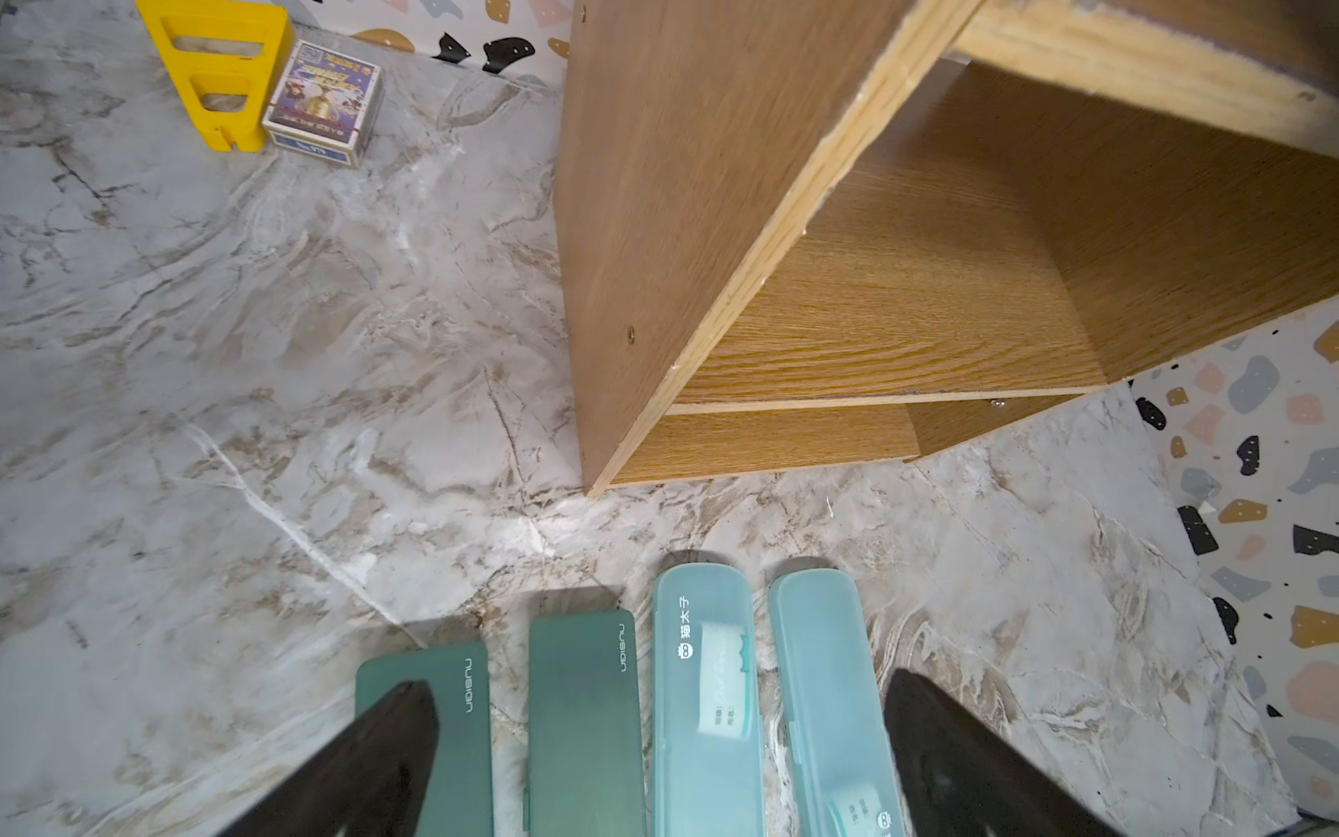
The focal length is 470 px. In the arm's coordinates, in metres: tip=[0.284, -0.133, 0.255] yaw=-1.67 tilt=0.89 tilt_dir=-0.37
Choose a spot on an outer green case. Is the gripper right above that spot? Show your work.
Outer green case: pixel (588, 786)
Going straight down, the gripper lands at: (551, 655)
Gap right in the picture ~ 0.027 m
Gap up in the picture ~ -0.067 m
Picture right, in the arm's axes = (cos(yaw), sin(yaw)) = (cos(-1.67), sin(-1.67)) = (-0.099, -0.995)
Picture up, in the arm's axes = (-sin(yaw), cos(yaw)) = (0.995, -0.099)
Move = gap right * picture right + gap up * picture up = 0.027 * (-0.099, -0.995) + (-0.067) * (0.995, -0.099) = (-0.069, -0.020) m
Goal = tip + move = (0.284, -0.133) + (-0.069, -0.020) = (0.215, -0.153) m
Length of the move = sqrt((-0.069)**2 + (-0.020)**2) = 0.072 m
Lined up (within 0.02 m)? 0.072 >= 0.02, so no
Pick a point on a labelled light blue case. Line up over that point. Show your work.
Labelled light blue case: pixel (708, 725)
Going straight down, the gripper lands at: (551, 655)
Gap right in the picture ~ 0.108 m
Gap up in the picture ~ -0.042 m
Picture right, in the arm's axes = (cos(yaw), sin(yaw)) = (cos(-1.67), sin(-1.67)) = (-0.099, -0.995)
Picture up, in the arm's axes = (-sin(yaw), cos(yaw)) = (0.995, -0.099)
Move = gap right * picture right + gap up * picture up = 0.108 * (-0.099, -0.995) + (-0.042) * (0.995, -0.099) = (-0.052, -0.103) m
Goal = tip + move = (0.284, -0.133) + (-0.052, -0.103) = (0.232, -0.236) m
Length of the move = sqrt((-0.052)**2 + (-0.103)**2) = 0.115 m
Already lined up (within 0.02 m)? 0.115 >= 0.02, so no
